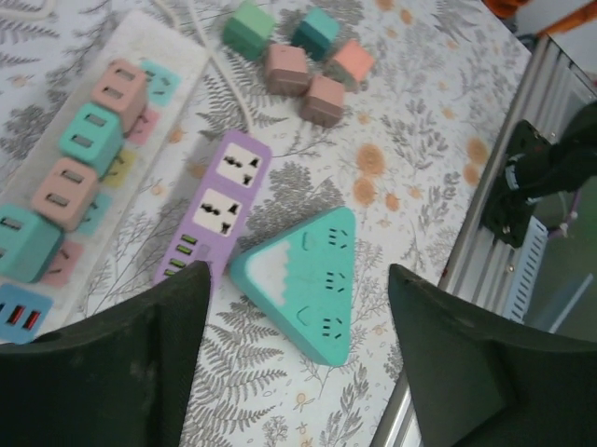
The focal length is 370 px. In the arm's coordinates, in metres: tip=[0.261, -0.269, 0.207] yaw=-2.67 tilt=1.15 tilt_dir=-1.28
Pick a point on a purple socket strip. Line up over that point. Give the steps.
Purple socket strip: pixel (206, 237)
Spot straight below the gripper: (217, 295)
Error right in the image: about -0.017 m
Error up in the image: about 0.046 m
Image right, in the arm's axes = (cos(yaw), sin(yaw)) = (cos(-2.67), sin(-2.67)) = (-0.891, -0.454)
Image up, in the arm's axes = (-sin(yaw), cos(yaw)) = (0.454, -0.891)
Move = error right * image right + error up * image up = -0.017 * (-0.891, -0.454) + 0.046 * (0.454, -0.891) = (0.036, -0.033) m
Goal = tip + move = (0.261, -0.269) + (0.036, -0.033) = (0.297, -0.302) m
Length of the move = sqrt(0.036^2 + (-0.033)^2) = 0.049 m
Lined up to begin with (within 0.02 m)? 0.049 >= 0.02, so no
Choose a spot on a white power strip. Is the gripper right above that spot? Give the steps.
White power strip: pixel (142, 39)
Spot straight below the gripper: (217, 295)
Error right in the image: about -0.085 m
Error up in the image: about 0.218 m
Image right, in the arm's axes = (cos(yaw), sin(yaw)) = (cos(-2.67), sin(-2.67)) = (-0.891, -0.454)
Image up, in the arm's axes = (-sin(yaw), cos(yaw)) = (0.454, -0.891)
Move = error right * image right + error up * image up = -0.085 * (-0.891, -0.454) + 0.218 * (0.454, -0.891) = (0.175, -0.156) m
Goal = tip + move = (0.261, -0.269) + (0.175, -0.156) = (0.436, -0.425) m
Length of the move = sqrt(0.175^2 + (-0.156)^2) = 0.234 m
Lined up (within 0.02 m)? 0.234 >= 0.02, so no
